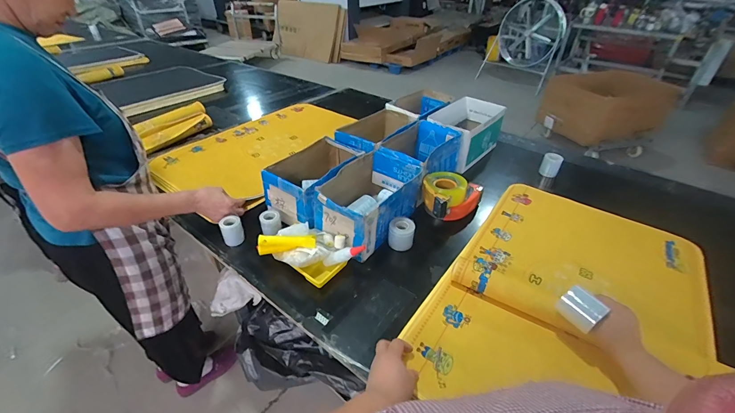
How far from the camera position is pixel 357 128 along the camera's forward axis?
129.3 centimetres

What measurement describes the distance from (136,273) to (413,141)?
94.7cm

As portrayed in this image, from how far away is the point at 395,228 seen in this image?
33.12 inches

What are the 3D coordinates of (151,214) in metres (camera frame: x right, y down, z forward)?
(-0.496, 0.019, 0.749)

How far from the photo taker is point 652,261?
83.2cm

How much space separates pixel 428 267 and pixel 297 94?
1524 mm

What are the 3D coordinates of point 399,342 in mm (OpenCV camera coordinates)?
(56, 240, 574)

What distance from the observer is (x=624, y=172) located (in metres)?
1.161

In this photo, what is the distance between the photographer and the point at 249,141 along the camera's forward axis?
132.1 cm

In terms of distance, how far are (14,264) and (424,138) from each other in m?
2.380

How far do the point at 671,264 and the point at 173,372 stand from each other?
162.8 cm

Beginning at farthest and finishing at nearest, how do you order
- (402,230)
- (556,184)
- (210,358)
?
1. (210,358)
2. (556,184)
3. (402,230)

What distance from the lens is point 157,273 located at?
2.984 ft

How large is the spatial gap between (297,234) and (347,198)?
0.215 meters

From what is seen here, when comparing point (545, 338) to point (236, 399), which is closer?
point (545, 338)

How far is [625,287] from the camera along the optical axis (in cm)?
77.3

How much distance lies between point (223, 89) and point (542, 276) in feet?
6.306

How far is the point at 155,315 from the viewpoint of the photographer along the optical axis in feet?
3.131

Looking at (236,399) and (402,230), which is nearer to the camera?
(402,230)

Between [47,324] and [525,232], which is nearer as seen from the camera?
[525,232]

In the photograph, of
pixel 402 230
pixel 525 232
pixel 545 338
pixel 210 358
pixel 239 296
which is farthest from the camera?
pixel 210 358

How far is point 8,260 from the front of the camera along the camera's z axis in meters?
1.870

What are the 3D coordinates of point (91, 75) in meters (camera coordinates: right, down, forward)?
(-1.693, -0.804, 2.007)
